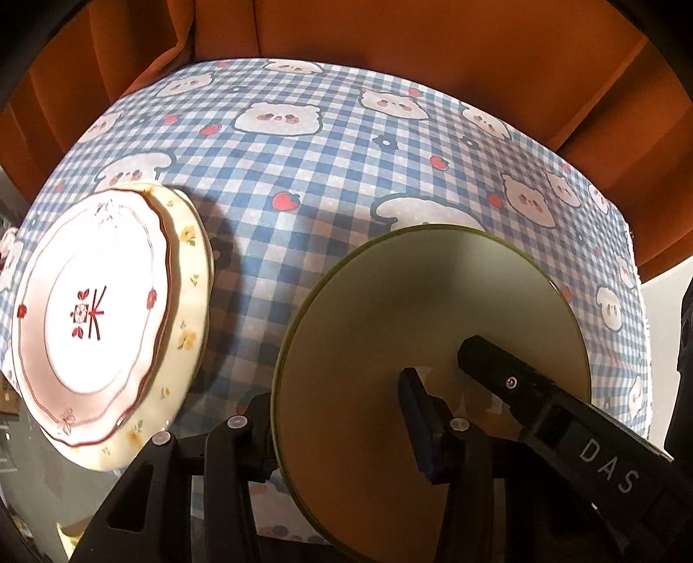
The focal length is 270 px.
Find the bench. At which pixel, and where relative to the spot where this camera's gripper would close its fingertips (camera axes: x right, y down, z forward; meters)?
(347, 182), offset (-0.002, -0.144, 0.094)

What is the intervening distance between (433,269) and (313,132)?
0.745ft

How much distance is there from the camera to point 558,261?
0.26 m

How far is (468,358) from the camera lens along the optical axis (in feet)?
0.39

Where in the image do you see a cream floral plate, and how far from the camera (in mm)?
(190, 303), 123 mm

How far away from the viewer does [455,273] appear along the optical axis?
112 mm

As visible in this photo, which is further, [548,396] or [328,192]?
[328,192]

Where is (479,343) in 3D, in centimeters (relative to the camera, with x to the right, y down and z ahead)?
(6.2, 1.9, 11.5)

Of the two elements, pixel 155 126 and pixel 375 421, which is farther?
pixel 155 126

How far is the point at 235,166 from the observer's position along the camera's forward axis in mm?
210

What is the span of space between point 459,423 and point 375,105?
371mm

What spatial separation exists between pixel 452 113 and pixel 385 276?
0.40 m

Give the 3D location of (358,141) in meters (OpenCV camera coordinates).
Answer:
(0.010, -0.174, 0.249)

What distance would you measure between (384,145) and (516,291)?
228 millimetres

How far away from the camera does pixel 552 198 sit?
309mm

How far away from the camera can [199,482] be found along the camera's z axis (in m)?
0.13

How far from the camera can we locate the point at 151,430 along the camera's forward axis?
3.88 inches

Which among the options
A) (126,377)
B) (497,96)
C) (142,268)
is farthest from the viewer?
(497,96)

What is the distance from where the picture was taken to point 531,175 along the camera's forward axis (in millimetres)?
315
